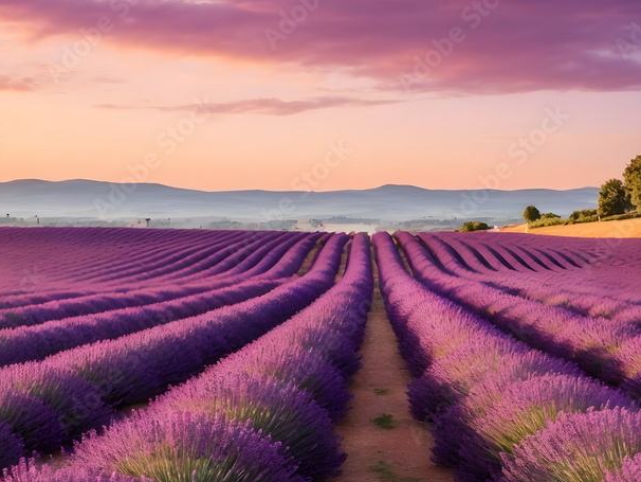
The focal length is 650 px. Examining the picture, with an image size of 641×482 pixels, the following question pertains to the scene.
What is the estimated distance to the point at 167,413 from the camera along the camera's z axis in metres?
3.93

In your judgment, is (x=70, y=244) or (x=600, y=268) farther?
(x=70, y=244)

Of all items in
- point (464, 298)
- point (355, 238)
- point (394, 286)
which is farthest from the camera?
point (355, 238)

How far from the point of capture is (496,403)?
4.30 m

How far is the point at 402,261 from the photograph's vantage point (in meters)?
31.9

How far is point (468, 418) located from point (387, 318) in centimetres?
1080

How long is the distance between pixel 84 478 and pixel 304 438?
6.60 ft

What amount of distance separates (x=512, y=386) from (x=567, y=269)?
24191 millimetres

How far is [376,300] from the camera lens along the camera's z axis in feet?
64.7

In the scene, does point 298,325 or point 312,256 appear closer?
point 298,325

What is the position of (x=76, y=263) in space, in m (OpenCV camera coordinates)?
(-11.95, 1.12, 33.42)

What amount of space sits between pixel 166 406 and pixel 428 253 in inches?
1256

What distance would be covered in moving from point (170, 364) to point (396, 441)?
309cm

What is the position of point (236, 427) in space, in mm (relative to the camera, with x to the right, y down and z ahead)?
(-467, 1055, 3720)

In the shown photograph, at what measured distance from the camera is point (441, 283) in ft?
60.9

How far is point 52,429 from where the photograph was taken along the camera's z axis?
533 centimetres

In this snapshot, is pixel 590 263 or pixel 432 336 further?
pixel 590 263

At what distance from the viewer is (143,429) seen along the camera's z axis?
3691mm

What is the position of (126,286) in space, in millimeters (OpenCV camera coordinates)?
(-5592, 1336, 19512)

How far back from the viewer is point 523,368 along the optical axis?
519 cm

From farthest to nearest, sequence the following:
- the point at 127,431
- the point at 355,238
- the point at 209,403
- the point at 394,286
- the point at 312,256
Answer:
the point at 355,238 > the point at 312,256 > the point at 394,286 > the point at 209,403 > the point at 127,431

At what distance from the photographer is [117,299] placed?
47.2 feet

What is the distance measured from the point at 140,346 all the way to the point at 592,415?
5401mm
